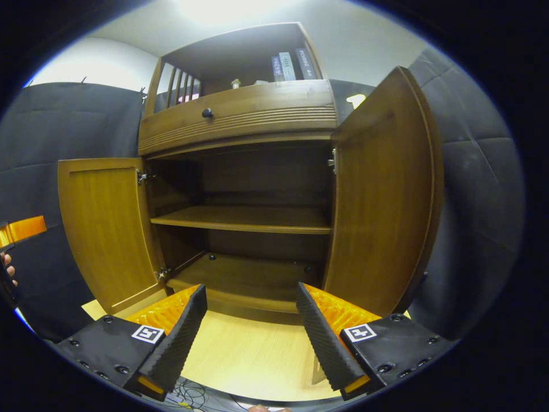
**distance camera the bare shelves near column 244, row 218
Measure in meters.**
0.508 meters

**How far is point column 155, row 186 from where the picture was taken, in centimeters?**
52.1 centimeters

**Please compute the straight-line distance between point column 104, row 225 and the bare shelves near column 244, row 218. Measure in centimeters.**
41.0 centimeters

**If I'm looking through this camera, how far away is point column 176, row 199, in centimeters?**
63.8 centimeters

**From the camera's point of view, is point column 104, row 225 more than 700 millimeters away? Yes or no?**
no

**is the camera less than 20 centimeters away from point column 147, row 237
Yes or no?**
no

